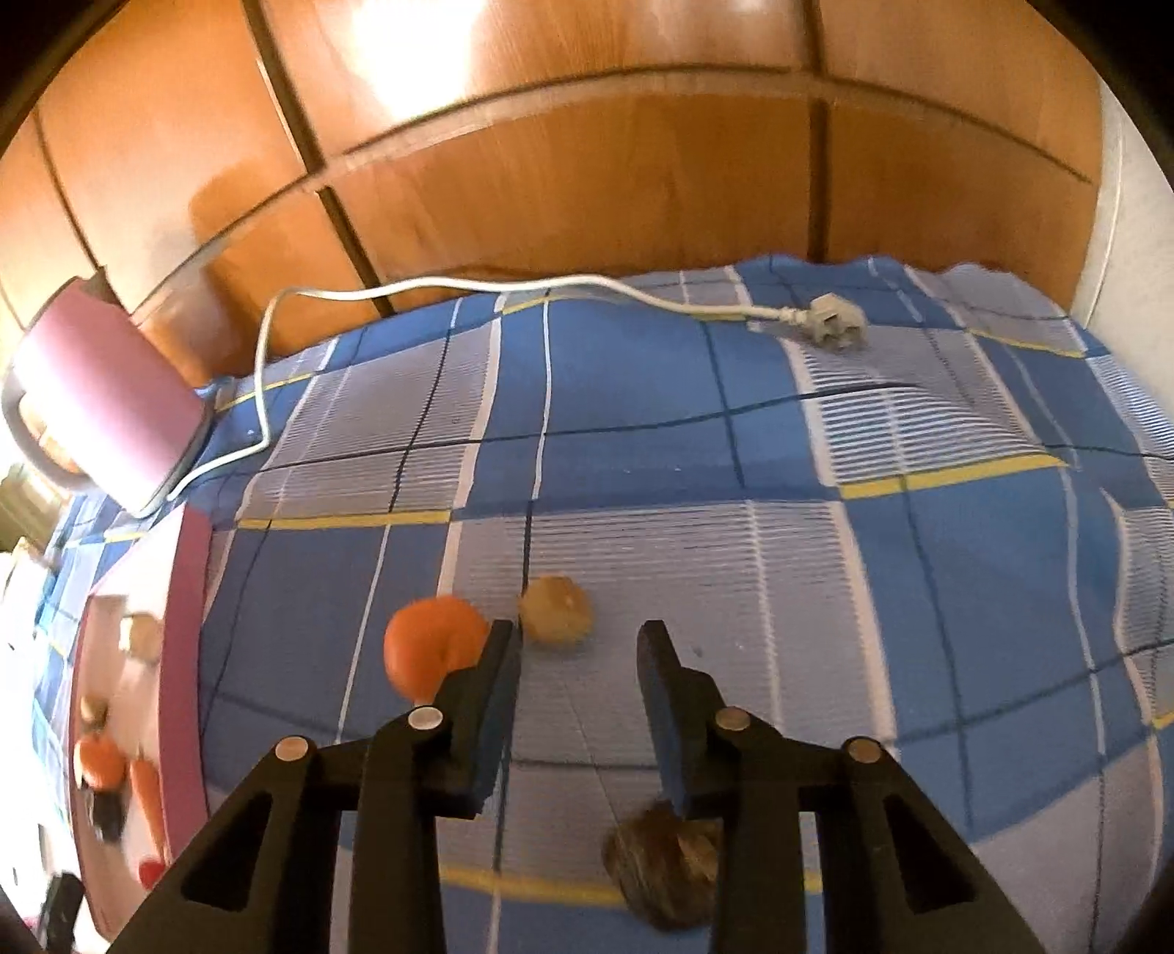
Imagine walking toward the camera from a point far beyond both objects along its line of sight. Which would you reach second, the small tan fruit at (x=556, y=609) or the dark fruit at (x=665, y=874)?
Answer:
The dark fruit.
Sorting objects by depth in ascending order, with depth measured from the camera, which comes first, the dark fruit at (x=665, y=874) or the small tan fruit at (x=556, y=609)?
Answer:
The dark fruit.
